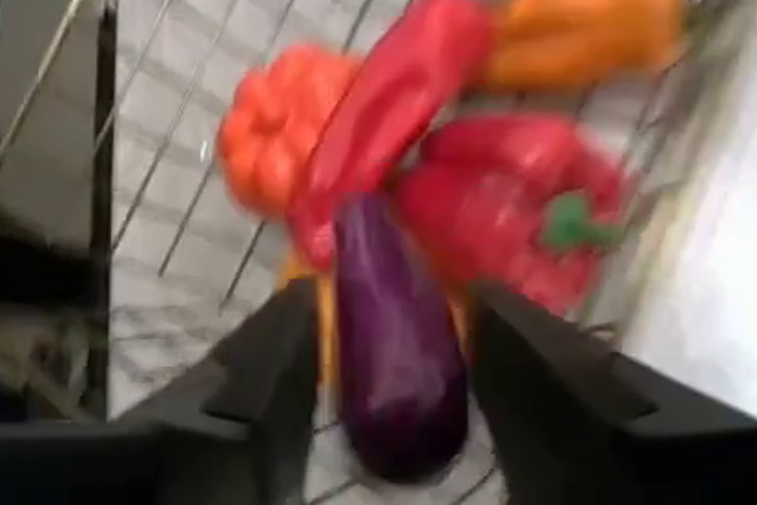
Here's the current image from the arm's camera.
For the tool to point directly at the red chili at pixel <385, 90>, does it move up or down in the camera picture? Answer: Up
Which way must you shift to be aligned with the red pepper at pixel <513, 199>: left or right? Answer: Right
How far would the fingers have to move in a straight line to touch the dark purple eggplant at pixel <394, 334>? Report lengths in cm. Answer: 1.2 cm
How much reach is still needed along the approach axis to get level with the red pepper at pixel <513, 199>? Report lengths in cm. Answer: 8.2 cm
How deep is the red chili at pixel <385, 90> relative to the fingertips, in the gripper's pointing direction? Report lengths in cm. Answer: 12.3 cm
